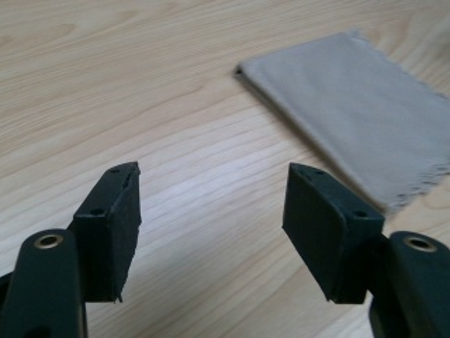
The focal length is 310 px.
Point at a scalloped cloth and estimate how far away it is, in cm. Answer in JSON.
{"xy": [388, 128], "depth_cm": 19.2}
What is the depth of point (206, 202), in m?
0.148
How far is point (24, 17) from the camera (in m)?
0.215
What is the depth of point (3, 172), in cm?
14.4
